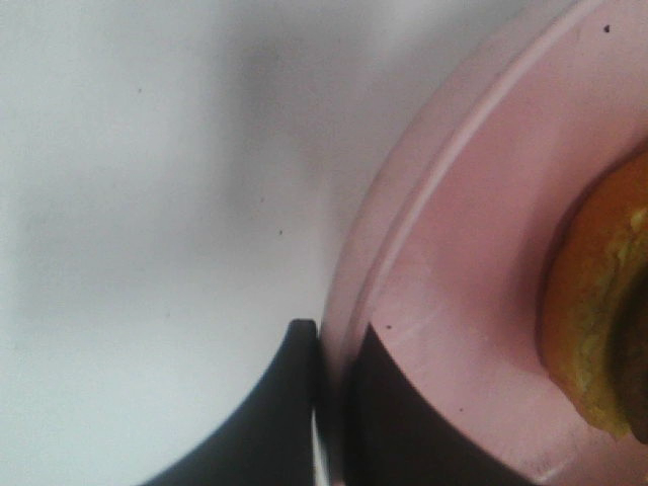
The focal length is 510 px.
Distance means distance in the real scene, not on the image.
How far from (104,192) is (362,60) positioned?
0.303 feet

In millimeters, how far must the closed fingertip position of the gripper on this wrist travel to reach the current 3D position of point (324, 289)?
68

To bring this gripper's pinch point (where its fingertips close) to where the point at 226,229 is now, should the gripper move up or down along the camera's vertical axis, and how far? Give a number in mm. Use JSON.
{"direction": "up", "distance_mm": 29}

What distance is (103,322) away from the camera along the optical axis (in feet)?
0.52

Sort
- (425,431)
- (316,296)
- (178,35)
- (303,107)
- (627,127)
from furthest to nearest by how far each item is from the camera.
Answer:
(316,296), (303,107), (178,35), (627,127), (425,431)

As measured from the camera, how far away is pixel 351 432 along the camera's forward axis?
0.09 meters

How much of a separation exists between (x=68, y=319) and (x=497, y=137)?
0.431ft

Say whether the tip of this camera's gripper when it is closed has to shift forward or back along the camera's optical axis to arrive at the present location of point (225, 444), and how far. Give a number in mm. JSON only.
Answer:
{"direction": "back", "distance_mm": 52}

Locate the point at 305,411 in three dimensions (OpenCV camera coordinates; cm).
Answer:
(-0.3, 2.9, 7.9)

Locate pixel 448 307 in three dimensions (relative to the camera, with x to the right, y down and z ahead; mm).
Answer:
(30, 20, 123)

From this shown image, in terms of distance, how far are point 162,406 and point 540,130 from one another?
0.14 m

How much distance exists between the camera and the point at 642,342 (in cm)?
12.3

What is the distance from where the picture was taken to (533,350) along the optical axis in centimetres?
13.8

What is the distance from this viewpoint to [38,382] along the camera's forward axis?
0.507 ft

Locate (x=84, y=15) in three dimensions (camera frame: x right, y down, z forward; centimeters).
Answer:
(-6.3, -5.5, 13.5)

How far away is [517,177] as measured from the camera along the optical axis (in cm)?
11.7

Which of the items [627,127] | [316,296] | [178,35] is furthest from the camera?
[316,296]

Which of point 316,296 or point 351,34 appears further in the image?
point 316,296

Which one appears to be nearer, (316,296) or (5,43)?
(5,43)

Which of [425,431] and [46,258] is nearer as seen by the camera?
[425,431]

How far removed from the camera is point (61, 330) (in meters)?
0.15

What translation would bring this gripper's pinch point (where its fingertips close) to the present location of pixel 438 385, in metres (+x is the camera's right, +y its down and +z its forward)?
(0.029, 0.009, 0.007)

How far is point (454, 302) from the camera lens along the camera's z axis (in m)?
0.12

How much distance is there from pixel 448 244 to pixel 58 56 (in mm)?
112

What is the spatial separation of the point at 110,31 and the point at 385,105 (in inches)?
3.53

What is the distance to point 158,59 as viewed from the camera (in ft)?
0.47
